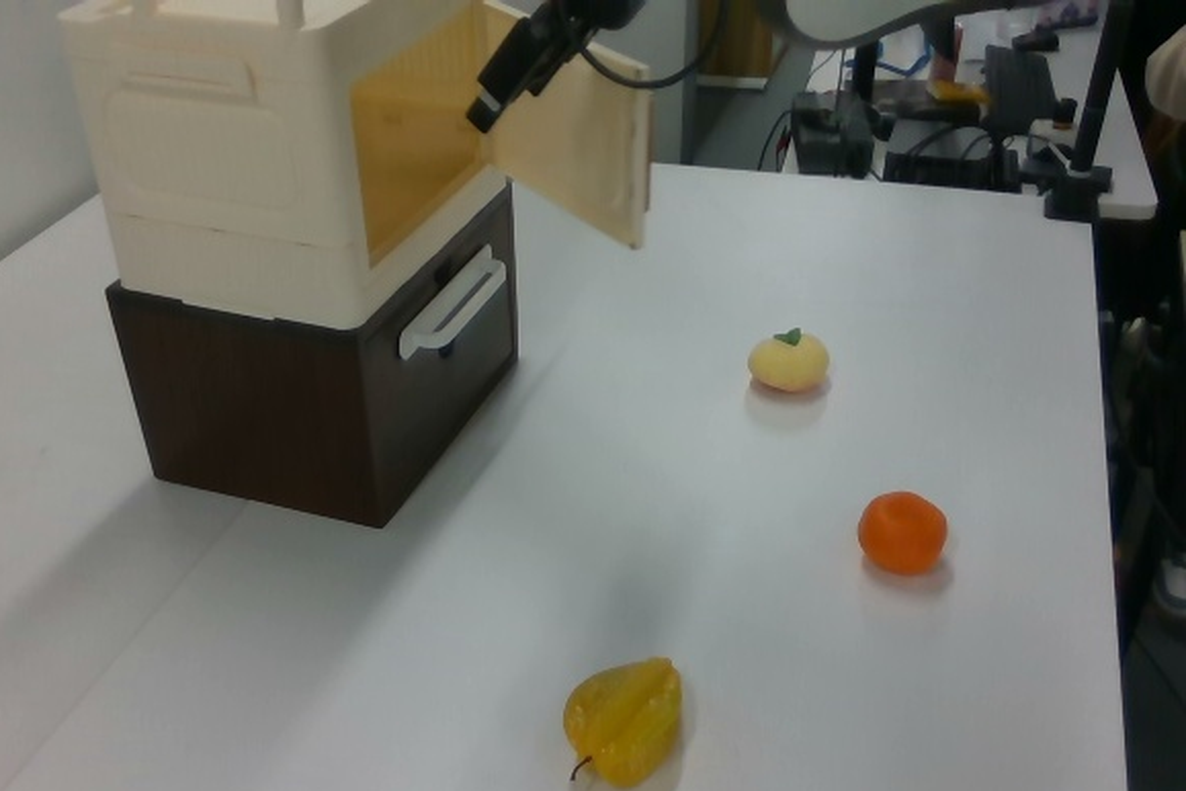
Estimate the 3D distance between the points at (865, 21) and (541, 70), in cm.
24.9
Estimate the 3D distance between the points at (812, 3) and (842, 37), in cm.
3.5
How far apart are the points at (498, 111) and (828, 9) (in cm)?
27.6
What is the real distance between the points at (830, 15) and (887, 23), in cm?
4.0
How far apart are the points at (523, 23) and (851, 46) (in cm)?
22.4
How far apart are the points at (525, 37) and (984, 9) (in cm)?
29.9
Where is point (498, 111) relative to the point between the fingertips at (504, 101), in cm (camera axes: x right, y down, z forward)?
-0.4, 2.2, -4.7
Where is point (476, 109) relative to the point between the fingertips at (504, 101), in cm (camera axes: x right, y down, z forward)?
-2.0, 2.1, -4.7
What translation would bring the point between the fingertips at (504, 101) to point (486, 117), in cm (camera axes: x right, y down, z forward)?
-1.3, 2.7, -4.7
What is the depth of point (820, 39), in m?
0.770
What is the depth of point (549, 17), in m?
0.882
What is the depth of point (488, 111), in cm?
93.0
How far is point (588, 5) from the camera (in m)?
0.864
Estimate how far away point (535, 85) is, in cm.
100.5
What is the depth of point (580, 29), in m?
0.921
